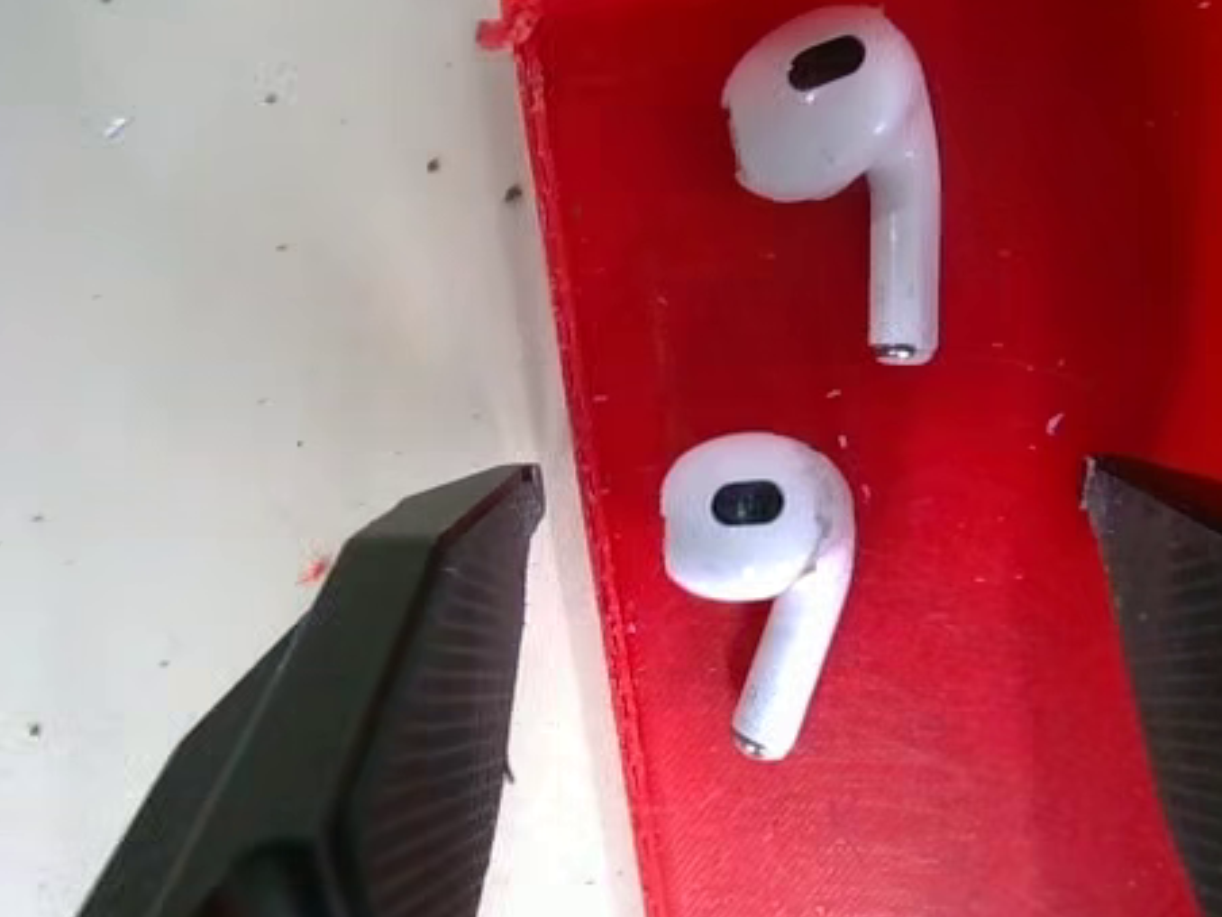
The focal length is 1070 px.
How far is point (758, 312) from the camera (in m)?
0.115
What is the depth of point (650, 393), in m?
0.118
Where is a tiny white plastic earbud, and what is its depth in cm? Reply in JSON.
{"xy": [752, 504], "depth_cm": 10.6}
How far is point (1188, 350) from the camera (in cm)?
11.7
